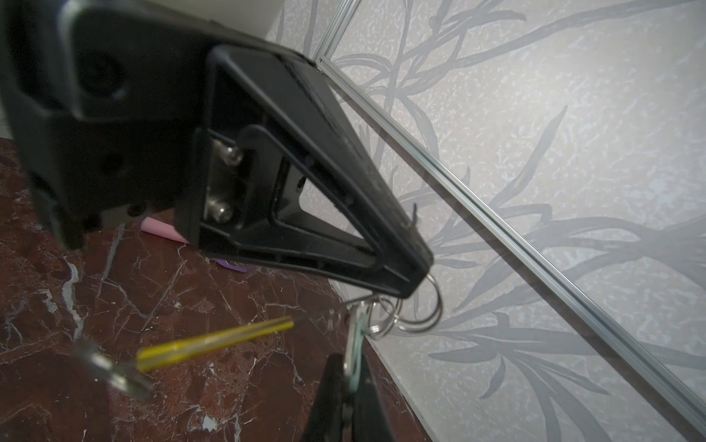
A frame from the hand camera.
distance from camera to point (245, 144)? (in m) -> 0.070
If I'm looking through this camera, how far away is point (211, 65)? (in m) -> 0.060
Has point (91, 270) got more than 0.3 m of space between it and the camera? Reply YES or NO. -> YES.
How far away does point (502, 220) sit from the point where this was shot? (in m) -> 0.459
In this picture, how far from the camera is point (452, 131)? (in m) -> 0.539
Depth to point (637, 361), please. (in m) -> 0.358
Give the depth of point (175, 412) relative to the camera. (in m) -> 0.318
If I drew a straight line from point (175, 412) to point (211, 65), how long would it be? (in m) -> 0.412
